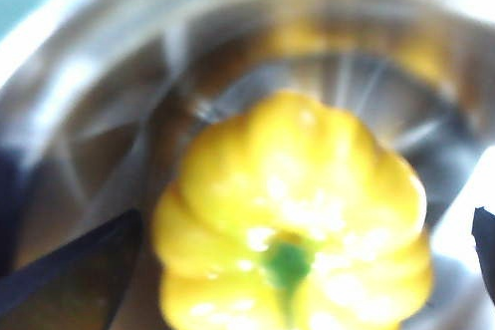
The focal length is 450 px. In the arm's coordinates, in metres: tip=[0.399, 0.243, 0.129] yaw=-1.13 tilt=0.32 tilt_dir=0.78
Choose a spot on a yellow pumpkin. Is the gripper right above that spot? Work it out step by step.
Yellow pumpkin: at (294, 267)
Going straight down, the gripper lands at: (310, 223)
Offset right in the picture ≈ -0.003 m
Offset up in the picture ≈ -0.008 m
Picture right, in the arm's axes = (cos(yaw), sin(yaw)) = (cos(-1.13), sin(-1.13)) = (0.427, -0.904)
Picture up, in the arm's axes = (-sin(yaw), cos(yaw)) = (0.904, 0.427)
Move = offset right × picture right + offset up × picture up = -0.003 × (0.427, -0.904) + (-0.008) × (0.904, 0.427) = (-0.009, -0.001) m
Target = tip + move = (0.399, 0.243) + (-0.009, -0.001) = (0.390, 0.242) m
Length of the move = √((-0.009)² + (-0.001)²) = 0.009 m
Lined up (within 0.02 m)? 0.009 < 0.02, so yes
